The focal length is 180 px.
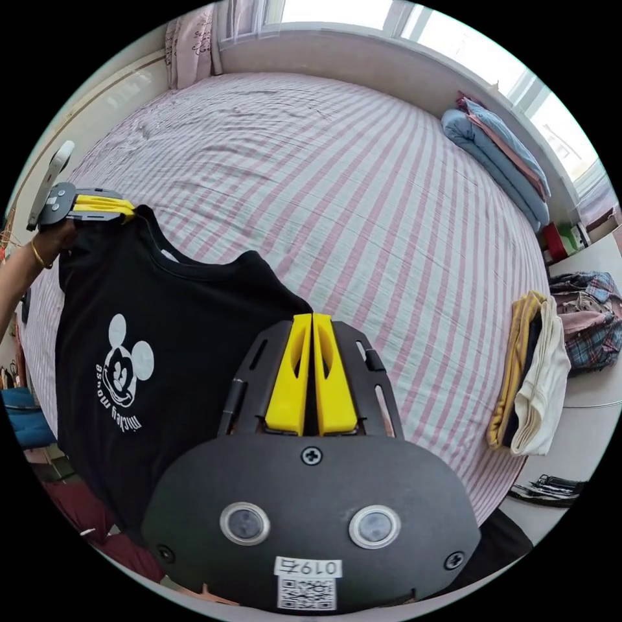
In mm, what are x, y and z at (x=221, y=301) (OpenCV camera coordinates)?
(-119, -17, 219)

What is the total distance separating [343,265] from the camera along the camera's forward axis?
247mm

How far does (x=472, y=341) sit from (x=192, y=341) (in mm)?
449

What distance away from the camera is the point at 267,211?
9.95 inches

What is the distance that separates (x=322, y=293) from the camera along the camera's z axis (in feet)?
0.777

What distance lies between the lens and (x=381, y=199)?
28.3 cm

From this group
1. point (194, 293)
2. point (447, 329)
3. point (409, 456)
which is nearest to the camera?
point (409, 456)

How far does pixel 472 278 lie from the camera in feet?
0.908

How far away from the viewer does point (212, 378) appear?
0.666 ft

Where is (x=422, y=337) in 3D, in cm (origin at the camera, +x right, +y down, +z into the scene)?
(16.2, 3.4, 24.2)

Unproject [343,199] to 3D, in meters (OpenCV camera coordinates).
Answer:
(0.051, -0.196, 0.271)

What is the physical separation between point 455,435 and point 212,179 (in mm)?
648

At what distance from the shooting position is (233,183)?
0.853 feet

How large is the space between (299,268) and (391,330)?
6.01 inches

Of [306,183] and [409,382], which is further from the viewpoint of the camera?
[306,183]

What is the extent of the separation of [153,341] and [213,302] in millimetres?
113

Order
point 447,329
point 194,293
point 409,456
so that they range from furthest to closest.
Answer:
1. point 447,329
2. point 194,293
3. point 409,456

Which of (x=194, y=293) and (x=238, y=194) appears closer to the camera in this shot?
(x=194, y=293)

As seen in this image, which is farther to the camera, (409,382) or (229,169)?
(229,169)

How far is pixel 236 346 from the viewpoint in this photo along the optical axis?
0.213m

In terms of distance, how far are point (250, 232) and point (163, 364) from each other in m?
0.228

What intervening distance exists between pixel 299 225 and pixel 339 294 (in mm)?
121

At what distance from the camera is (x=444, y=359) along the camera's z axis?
0.786 feet
